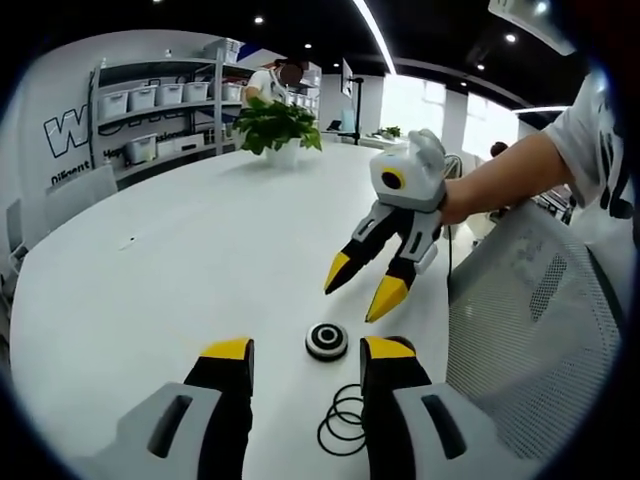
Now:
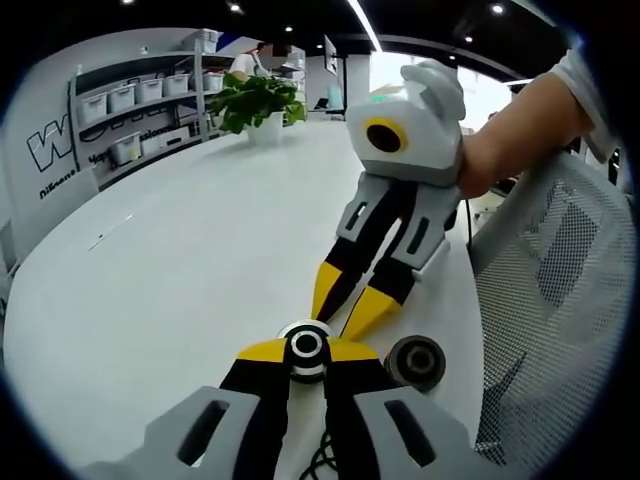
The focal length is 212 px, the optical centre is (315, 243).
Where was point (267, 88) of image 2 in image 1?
[289, 115]
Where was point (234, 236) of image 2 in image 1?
[266, 255]
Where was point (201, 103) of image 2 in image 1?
[218, 112]
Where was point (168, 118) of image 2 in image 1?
[184, 123]
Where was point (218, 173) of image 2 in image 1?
[242, 193]
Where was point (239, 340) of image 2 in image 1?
[277, 332]
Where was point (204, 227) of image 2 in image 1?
[239, 244]
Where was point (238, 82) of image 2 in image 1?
[261, 104]
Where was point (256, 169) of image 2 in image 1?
[277, 194]
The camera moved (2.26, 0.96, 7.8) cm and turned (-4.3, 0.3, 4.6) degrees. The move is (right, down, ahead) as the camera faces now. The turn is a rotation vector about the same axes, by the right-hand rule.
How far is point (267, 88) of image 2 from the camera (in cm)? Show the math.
Match in image 1: (289, 115)
Lens distortion: too large to triangulate
Estimated depth ≈ 58.6 cm
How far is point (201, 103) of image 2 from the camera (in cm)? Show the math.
Match in image 1: (218, 112)
Lens distortion: too large to triangulate
Estimated depth ≈ 168.6 cm
